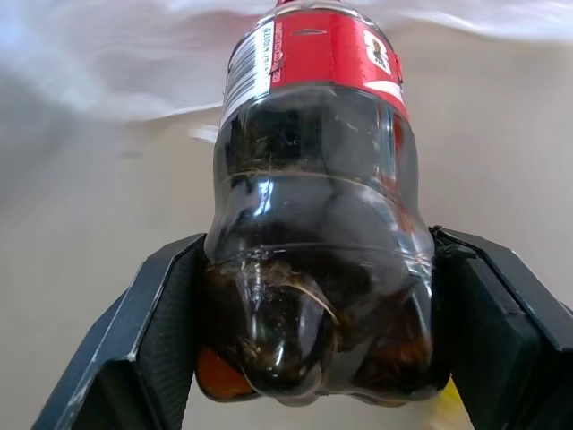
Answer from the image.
The camera is separated from the surface at x=458, y=356 by 7.5 cm.
Seen from the camera, the surface at x=344, y=101 lies at a depth of 8.6 cm.
The range from the camera to the surface at x=359, y=354 is 6.8 cm.
